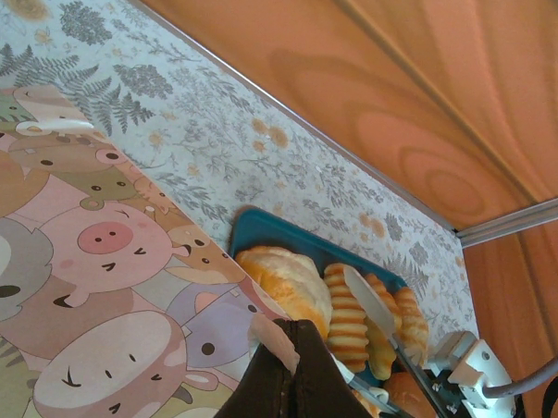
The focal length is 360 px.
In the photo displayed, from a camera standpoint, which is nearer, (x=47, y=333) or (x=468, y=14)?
(x=47, y=333)

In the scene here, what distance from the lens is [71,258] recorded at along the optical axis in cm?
18.8

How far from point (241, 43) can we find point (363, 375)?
0.534 m

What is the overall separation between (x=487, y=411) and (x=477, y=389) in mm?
34

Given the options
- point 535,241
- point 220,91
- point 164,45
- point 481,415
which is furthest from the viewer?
point 535,241

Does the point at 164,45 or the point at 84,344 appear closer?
the point at 84,344

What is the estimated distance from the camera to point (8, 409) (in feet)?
0.448

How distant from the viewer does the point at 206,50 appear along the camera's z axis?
1.839 ft

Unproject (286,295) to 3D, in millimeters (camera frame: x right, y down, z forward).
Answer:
(8, 98, 408)

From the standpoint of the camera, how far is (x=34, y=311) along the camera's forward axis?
164 millimetres

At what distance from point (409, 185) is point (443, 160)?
0.103 m

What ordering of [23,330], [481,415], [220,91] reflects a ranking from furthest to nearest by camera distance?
[220,91], [481,415], [23,330]

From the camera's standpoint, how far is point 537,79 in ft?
1.925

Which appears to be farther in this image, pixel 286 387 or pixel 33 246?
pixel 33 246

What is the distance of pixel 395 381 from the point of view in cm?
50.6

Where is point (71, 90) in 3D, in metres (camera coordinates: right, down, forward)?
(-0.224, -0.128, 0.391)

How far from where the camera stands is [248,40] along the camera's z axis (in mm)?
572

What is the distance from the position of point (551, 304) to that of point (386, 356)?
499 mm

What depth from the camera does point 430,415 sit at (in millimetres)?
489

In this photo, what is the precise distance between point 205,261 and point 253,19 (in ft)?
1.508

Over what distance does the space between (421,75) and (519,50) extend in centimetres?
14.4

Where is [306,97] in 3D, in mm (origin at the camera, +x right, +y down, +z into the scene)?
(51, -202, 657)

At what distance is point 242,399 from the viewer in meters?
0.057
